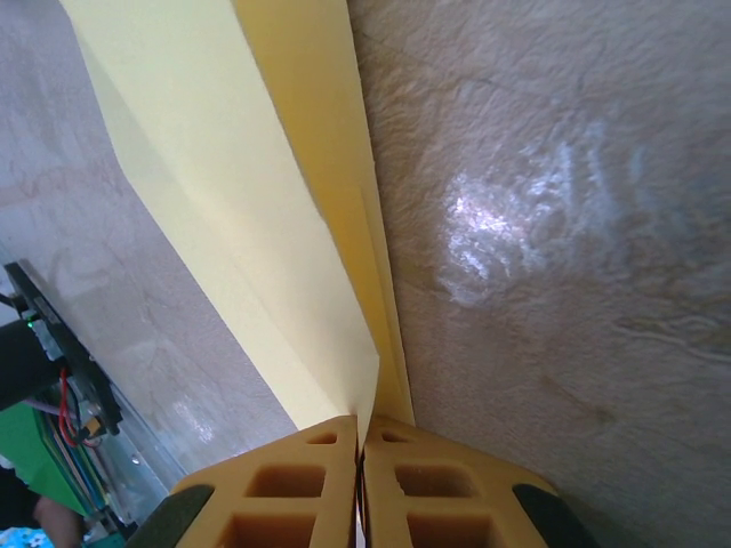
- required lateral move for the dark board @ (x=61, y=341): left
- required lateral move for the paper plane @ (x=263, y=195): left
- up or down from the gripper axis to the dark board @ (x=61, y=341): down
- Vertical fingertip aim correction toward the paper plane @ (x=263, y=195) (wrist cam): up
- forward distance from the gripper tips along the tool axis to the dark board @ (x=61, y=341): 0.214 m
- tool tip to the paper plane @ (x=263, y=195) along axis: 0.012 m
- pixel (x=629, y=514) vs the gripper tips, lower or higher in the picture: lower
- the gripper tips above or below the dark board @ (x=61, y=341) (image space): below
